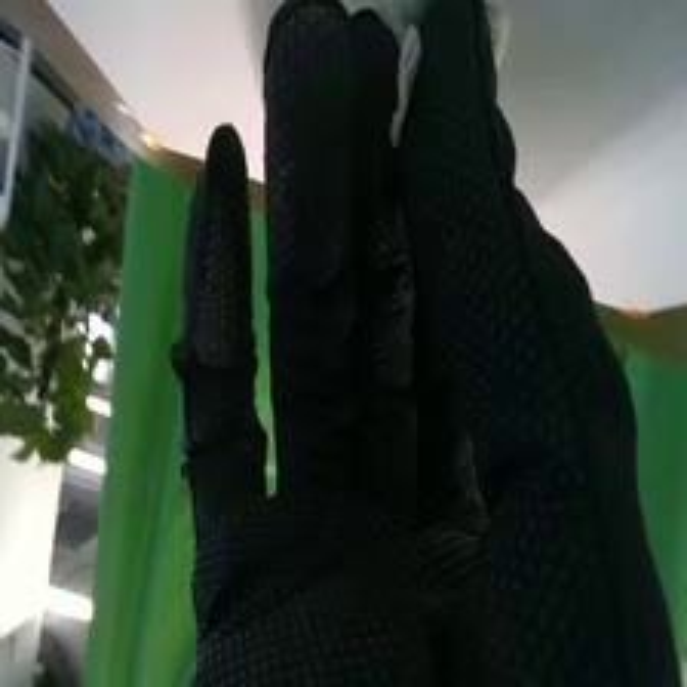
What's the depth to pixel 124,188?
2.374 metres.
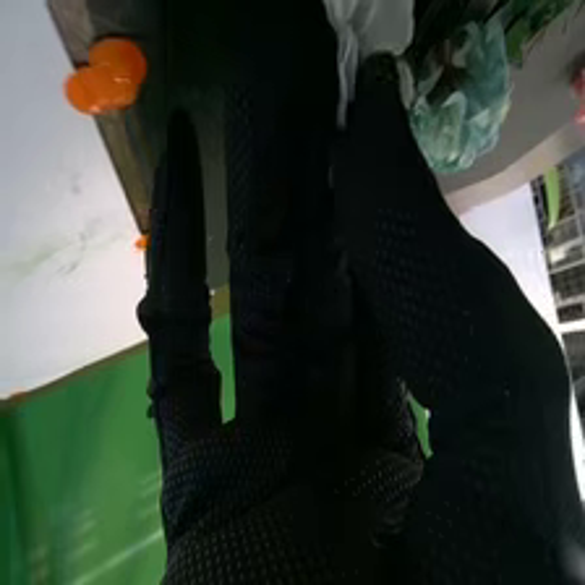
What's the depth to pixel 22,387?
0.297 metres.
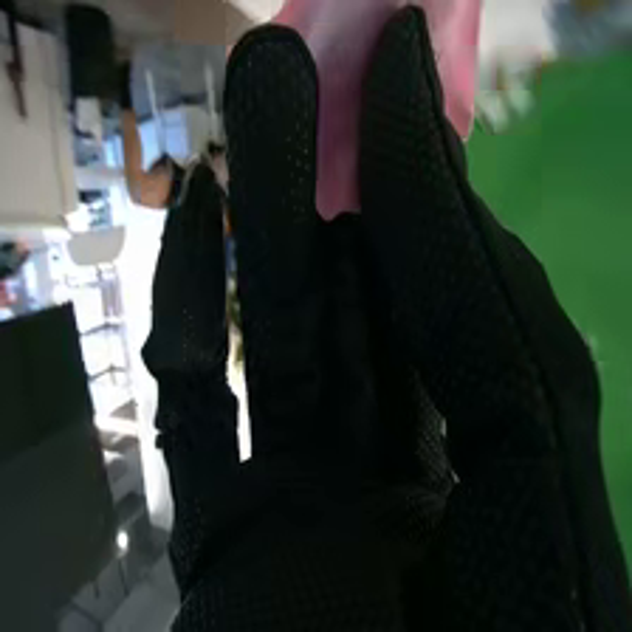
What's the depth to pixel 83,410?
0.716 metres.
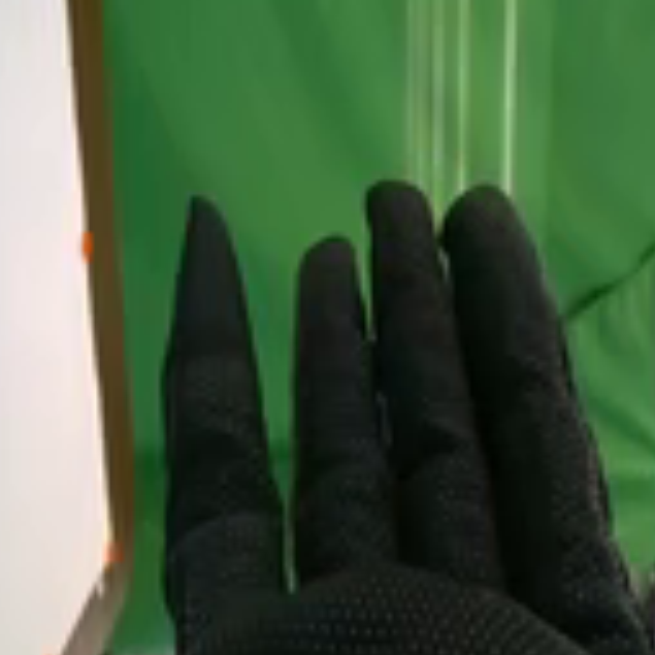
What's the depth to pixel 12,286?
0.366 metres.
